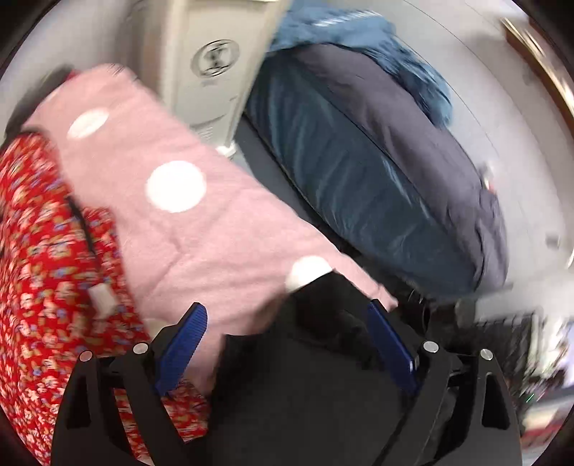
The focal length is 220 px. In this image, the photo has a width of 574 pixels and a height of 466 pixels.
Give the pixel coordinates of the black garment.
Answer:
(316, 376)

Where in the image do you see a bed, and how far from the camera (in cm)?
[377,172], 71.0 cm

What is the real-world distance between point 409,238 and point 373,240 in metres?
0.174

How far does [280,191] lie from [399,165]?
688 mm

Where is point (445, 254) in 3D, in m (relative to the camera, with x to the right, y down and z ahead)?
(0.548, 0.052, 0.614)

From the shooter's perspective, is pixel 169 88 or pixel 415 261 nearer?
pixel 169 88

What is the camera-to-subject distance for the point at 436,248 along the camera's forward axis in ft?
2.093

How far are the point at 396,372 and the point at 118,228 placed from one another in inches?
9.58

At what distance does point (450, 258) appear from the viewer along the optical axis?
602mm

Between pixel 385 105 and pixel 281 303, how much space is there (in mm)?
727

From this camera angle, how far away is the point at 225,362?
175mm

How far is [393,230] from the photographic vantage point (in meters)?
0.765

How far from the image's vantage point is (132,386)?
44mm

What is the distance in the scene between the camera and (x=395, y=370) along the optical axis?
0.238 ft

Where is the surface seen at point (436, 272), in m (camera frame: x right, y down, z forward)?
(0.556, 0.121, 0.673)

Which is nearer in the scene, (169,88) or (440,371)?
(440,371)

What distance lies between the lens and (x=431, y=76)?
2.075 ft

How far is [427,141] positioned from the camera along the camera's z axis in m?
0.592

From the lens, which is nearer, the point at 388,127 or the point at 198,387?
the point at 198,387
